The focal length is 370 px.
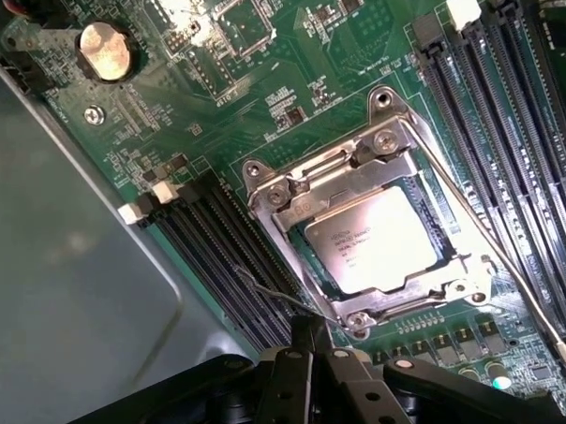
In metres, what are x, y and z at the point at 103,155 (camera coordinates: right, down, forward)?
(-0.080, -0.025, 0.162)

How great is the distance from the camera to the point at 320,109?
0.446 ft

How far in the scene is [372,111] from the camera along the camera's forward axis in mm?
132

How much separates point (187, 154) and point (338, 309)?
9.6cm

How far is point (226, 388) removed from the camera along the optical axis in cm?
9.3

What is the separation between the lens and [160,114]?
0.148m

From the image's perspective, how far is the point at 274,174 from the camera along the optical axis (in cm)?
15.0

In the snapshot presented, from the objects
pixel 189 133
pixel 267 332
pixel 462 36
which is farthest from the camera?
pixel 267 332

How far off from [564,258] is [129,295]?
6.92 inches

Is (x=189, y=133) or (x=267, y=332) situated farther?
(x=267, y=332)

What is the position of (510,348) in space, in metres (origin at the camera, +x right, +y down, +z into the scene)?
(0.105, 0.063, 0.169)

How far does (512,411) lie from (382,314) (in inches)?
3.52

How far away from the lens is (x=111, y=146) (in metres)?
0.159

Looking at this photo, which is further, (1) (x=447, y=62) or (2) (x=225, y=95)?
(2) (x=225, y=95)

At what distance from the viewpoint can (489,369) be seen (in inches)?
6.82

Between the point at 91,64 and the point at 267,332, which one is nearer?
the point at 91,64

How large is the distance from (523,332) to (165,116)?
7.14 inches

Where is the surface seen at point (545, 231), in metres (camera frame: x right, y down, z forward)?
(0.099, 0.007, 0.138)

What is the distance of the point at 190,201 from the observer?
0.462ft

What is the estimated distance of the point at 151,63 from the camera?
13.9 cm

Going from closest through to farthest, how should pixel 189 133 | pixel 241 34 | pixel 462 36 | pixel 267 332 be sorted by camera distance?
pixel 462 36 → pixel 241 34 → pixel 189 133 → pixel 267 332

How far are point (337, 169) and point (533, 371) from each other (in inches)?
5.40

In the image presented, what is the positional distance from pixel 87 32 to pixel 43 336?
4.24 inches
